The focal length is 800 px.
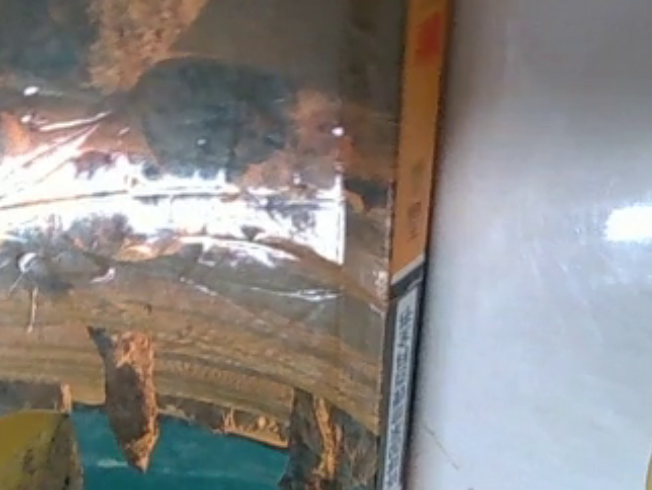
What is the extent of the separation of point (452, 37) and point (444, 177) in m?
0.020

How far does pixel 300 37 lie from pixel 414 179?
2.3cm

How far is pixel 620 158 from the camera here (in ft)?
0.266

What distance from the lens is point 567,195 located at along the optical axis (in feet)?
0.292

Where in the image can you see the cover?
(114, 86)

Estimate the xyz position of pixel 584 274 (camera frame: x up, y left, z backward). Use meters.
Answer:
(-0.003, -0.030, -0.093)

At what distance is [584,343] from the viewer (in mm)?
99

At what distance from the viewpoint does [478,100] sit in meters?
0.092

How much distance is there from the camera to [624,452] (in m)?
0.103

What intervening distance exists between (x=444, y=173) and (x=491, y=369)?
3.1cm

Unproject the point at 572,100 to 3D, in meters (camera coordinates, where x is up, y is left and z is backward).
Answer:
(0.015, -0.026, -0.082)

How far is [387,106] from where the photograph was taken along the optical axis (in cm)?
9.2

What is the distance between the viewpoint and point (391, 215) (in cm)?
10.0

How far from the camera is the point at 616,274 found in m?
0.089

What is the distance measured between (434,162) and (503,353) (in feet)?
0.094
